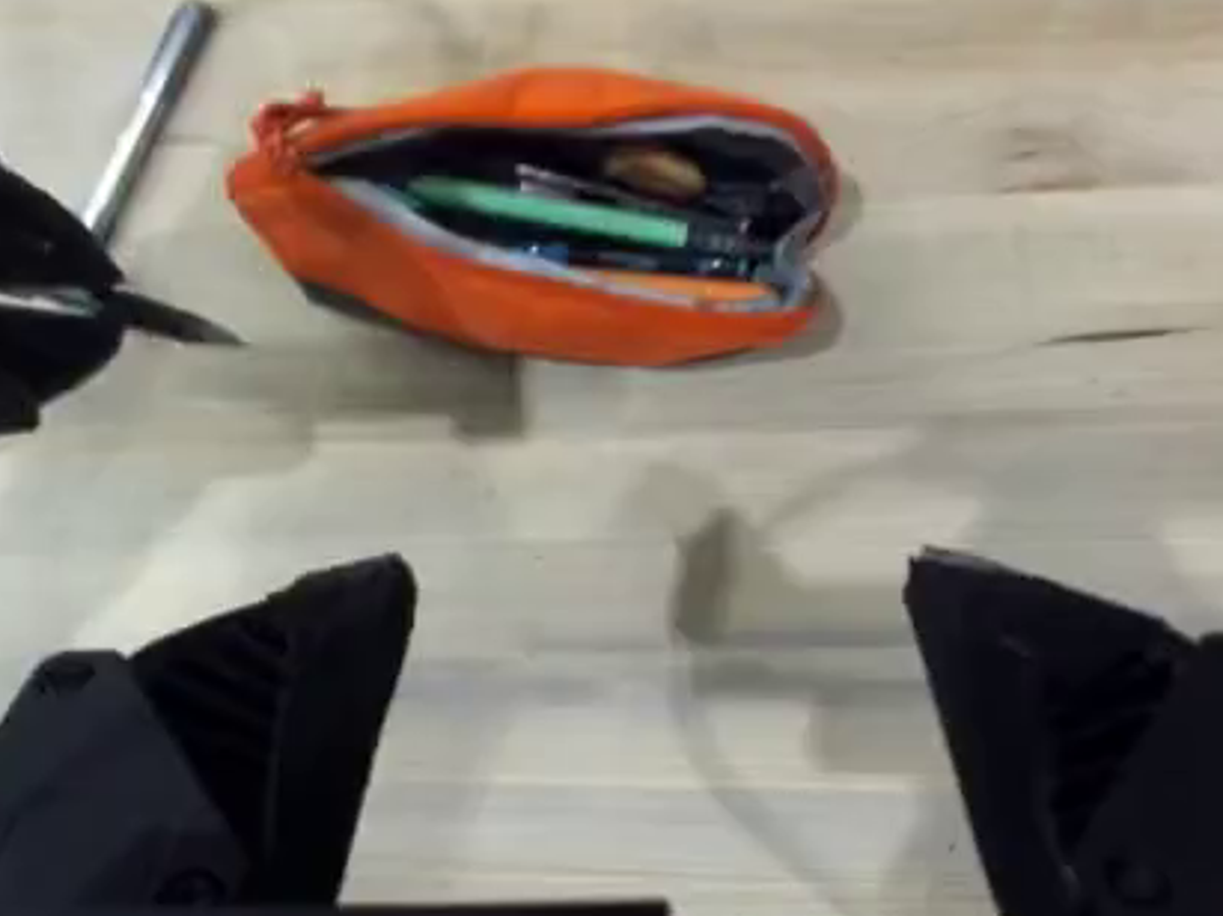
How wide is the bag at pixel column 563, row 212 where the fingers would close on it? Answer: Around 10.5 cm.
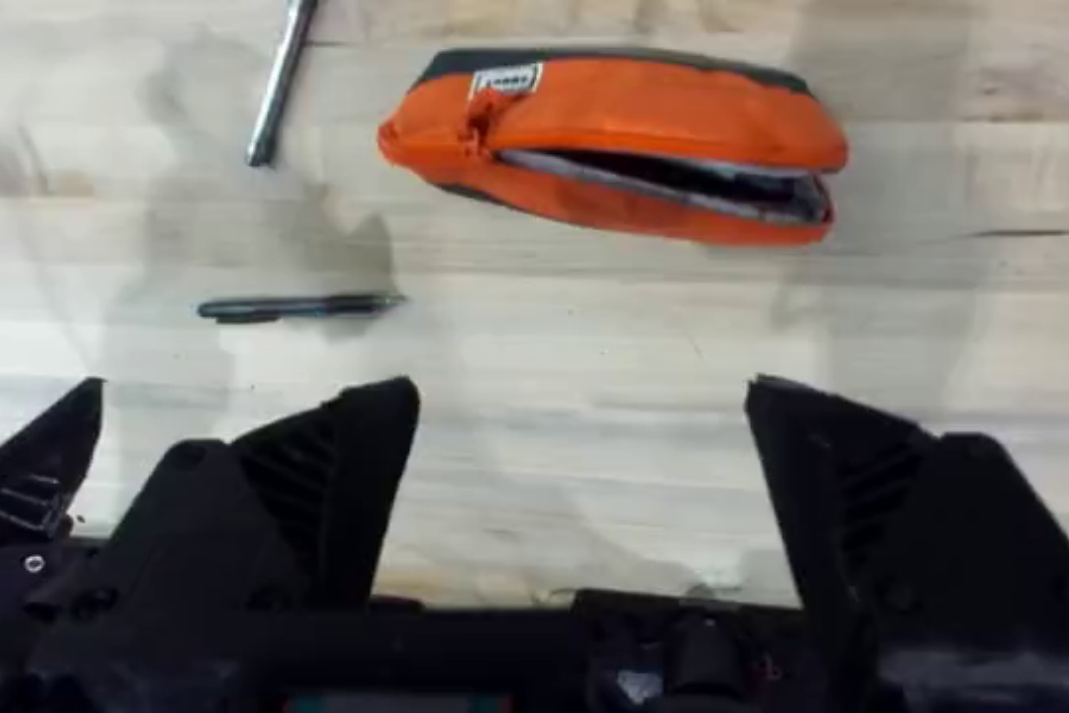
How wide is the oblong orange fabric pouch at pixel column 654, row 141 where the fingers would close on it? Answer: Around 8.6 cm.
